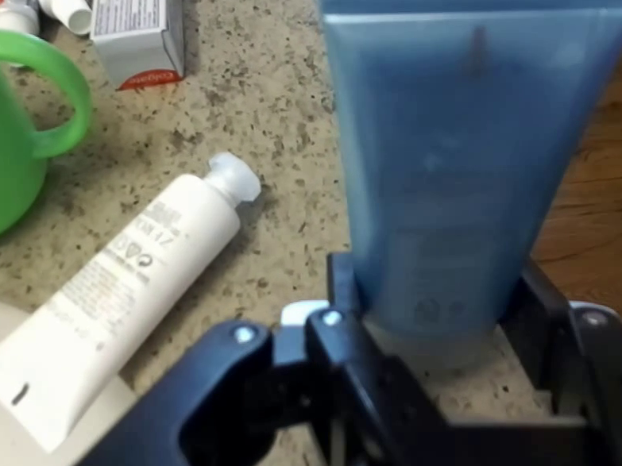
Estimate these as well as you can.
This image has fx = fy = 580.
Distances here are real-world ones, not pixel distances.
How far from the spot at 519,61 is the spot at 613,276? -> 50.3 inches
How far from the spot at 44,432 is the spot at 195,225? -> 3.1 inches
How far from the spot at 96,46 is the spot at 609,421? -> 9.8 inches
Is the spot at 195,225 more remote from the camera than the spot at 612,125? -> no
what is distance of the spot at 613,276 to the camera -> 47.8 inches
